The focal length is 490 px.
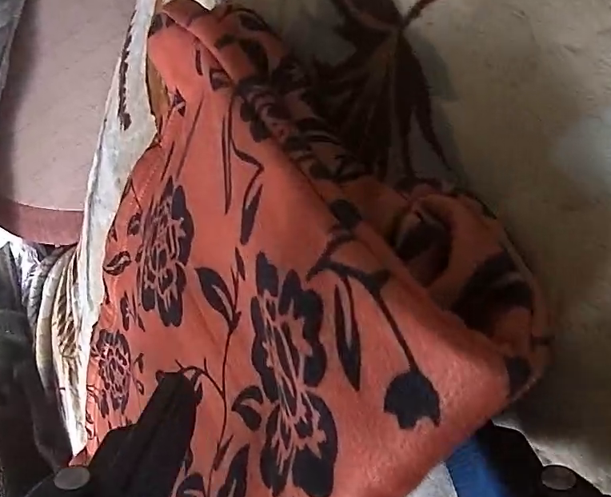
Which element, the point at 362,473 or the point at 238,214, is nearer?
the point at 362,473

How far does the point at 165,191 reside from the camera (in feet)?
0.804

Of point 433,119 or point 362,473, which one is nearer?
point 362,473

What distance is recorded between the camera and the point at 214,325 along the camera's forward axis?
0.634 ft

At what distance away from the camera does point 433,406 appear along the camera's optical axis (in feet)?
0.281

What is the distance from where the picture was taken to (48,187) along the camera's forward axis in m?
0.660

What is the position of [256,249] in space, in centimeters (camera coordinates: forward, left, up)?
(14.4, 1.4, 0.0)

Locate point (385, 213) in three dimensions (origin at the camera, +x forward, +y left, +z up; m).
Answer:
(0.114, -0.019, 0.008)

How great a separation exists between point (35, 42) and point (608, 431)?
671 millimetres

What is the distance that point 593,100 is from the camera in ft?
0.291

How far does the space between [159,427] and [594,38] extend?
125 mm

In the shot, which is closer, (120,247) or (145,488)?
(145,488)

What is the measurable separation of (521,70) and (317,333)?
0.262 ft

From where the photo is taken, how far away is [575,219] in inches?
3.72

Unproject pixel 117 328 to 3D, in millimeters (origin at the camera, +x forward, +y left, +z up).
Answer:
(331, 135, -57)

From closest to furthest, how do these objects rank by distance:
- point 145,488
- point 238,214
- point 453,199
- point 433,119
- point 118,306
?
point 145,488 → point 453,199 → point 433,119 → point 238,214 → point 118,306

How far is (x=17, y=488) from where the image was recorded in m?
0.657

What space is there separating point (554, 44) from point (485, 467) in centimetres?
9.2

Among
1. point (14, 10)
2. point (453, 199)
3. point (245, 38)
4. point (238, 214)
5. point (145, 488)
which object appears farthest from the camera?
point (14, 10)

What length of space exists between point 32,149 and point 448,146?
0.656 metres

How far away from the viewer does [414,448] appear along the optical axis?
0.090 metres

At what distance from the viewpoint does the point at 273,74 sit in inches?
6.81
